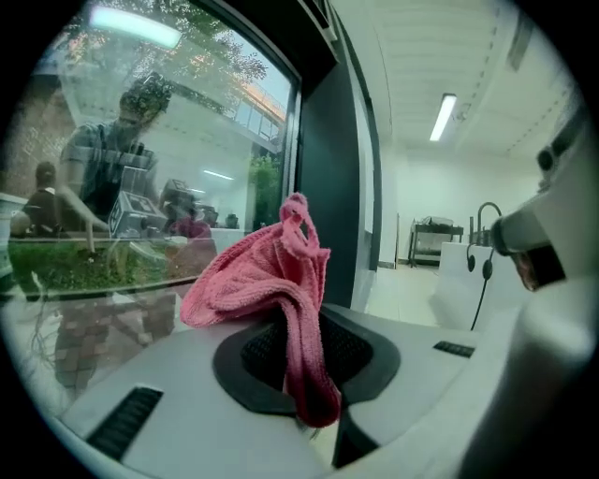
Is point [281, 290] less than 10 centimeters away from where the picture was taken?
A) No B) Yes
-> B)
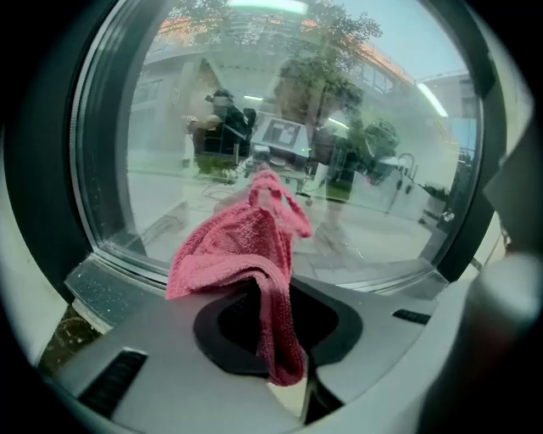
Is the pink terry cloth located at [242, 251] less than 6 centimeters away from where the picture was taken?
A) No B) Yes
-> A)
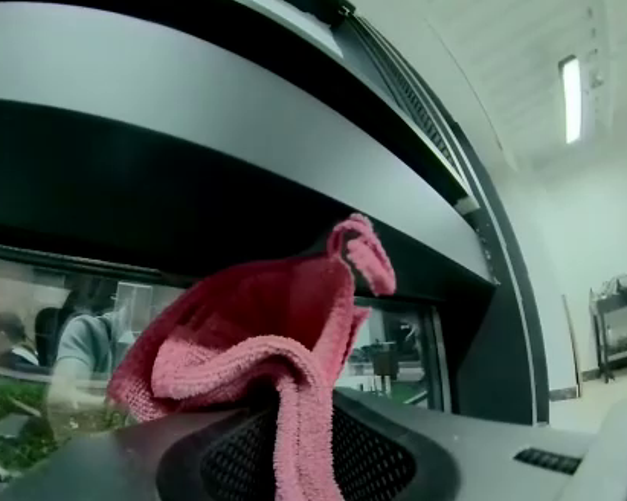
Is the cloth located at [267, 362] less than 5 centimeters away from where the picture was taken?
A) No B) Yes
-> A)
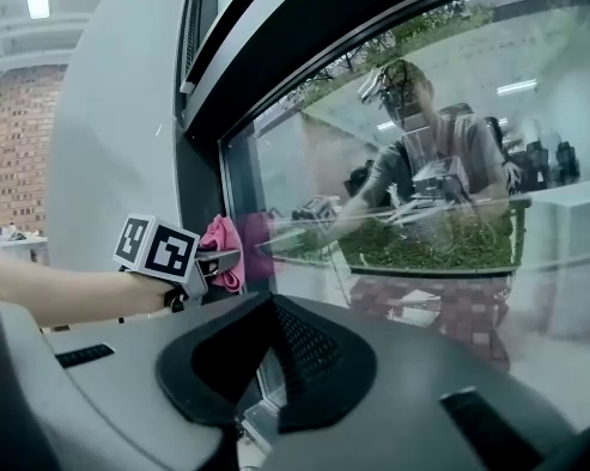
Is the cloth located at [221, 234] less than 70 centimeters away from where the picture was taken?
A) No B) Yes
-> B)
